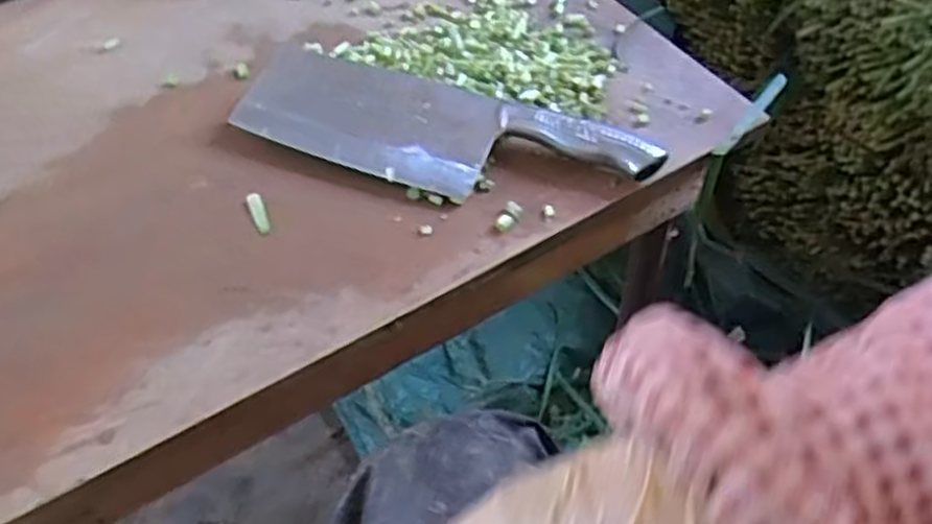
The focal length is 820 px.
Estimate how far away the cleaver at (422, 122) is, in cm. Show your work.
Opposite edges: (254, 78), (644, 179)
Actual size ≈ 27.9 cm
Size in the image = √((644 − 254)² + (179 − 78)²) = 403 px
Depth = focal length × actual size / size in the image = 820 × 27.9 / 403 = 56.8 cm
